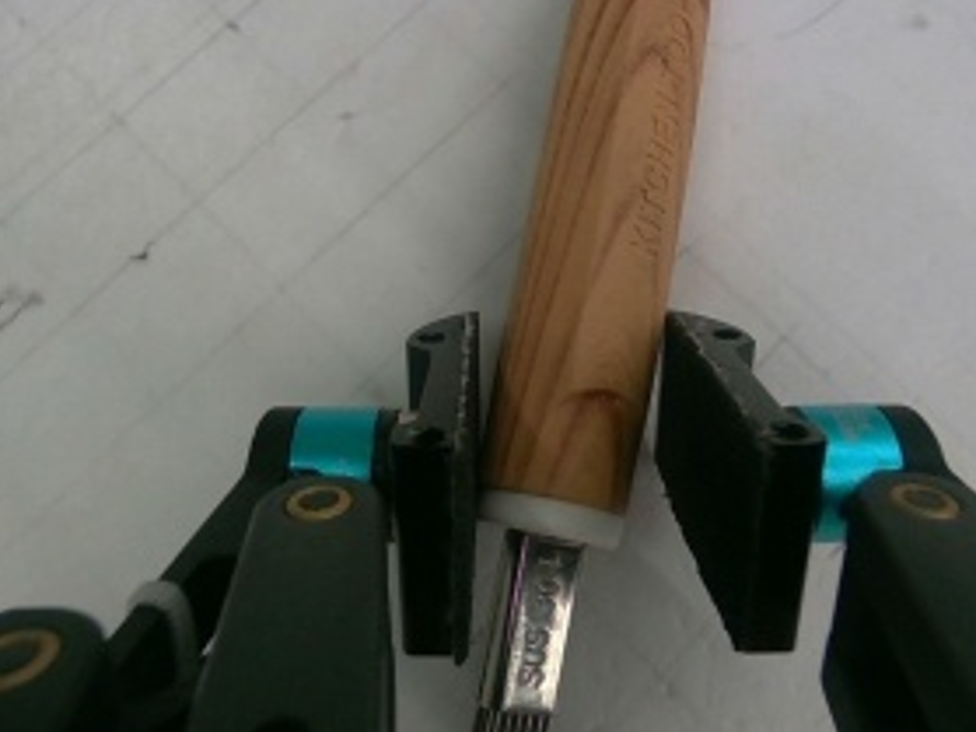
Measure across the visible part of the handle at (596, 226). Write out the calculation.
Actual size ≈ 1.7 cm
Edge pixels: (531, 214), (672, 241)
Size in pixels = √((672 − 531)² + (241 − 214)²) = 144 px
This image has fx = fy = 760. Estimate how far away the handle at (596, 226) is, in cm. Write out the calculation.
Depth = focal length × actual size / size in pixels = 760 × 1.7 / 144 = 9.0 cm
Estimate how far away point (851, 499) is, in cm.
6.6
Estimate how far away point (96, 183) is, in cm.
11.5
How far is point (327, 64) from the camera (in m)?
0.119
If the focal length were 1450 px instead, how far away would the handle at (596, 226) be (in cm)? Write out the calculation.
Depth = focal length × actual size / size in pixels = 1450 × 1.7 / 144 = 17.1 cm
